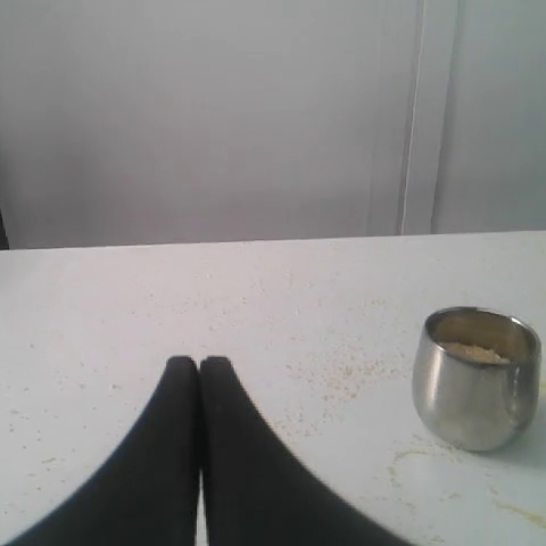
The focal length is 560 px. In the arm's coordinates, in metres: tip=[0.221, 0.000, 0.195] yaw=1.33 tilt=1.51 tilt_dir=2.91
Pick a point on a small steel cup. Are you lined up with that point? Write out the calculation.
Small steel cup: pixel (478, 404)
Going straight down, the gripper lands: below the picture
Offset right in the picture ≈ 0.169 m
Offset up in the picture ≈ 0.180 m
Picture right, in the arm's axes = (cos(yaw), sin(yaw)) = (cos(1.33), sin(1.33)) = (0.238, 0.971)
Picture up, in the arm's axes = (-sin(yaw), cos(yaw)) = (-0.971, 0.238)
Move = offset right × picture right + offset up × picture up = 0.169 × (0.238, 0.971) + 0.180 × (-0.971, 0.238) = (-0.135, 0.207) m
Target = tip + move = (0.221, 0.000) + (-0.135, 0.207) = (0.086, 0.207) m
Distance to move = √((-0.135)² + 0.207²) = 0.247 m
Lined up (within 0.02 m)? 0.247 ≥ 0.02, so no
